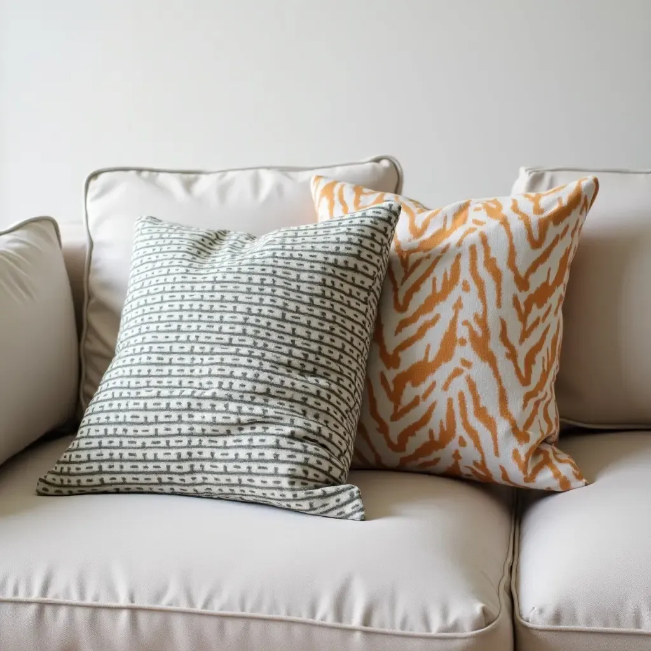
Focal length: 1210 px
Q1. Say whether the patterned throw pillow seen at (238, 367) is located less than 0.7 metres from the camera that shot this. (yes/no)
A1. No.

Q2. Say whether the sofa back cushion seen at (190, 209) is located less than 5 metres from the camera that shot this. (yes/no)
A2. Yes.

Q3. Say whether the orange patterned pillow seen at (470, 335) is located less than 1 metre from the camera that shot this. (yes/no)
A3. No.

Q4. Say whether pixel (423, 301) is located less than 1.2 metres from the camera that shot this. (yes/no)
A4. No.

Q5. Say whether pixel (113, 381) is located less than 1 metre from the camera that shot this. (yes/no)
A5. No.

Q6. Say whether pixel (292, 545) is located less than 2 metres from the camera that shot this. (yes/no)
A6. Yes.

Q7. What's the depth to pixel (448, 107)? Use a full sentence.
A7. Seen from the camera, pixel (448, 107) lies at a depth of 2.52 metres.

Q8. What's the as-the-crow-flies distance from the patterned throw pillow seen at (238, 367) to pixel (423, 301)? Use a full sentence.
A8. The distance of the patterned throw pillow seen at (238, 367) from pixel (423, 301) is about 0.31 metres.

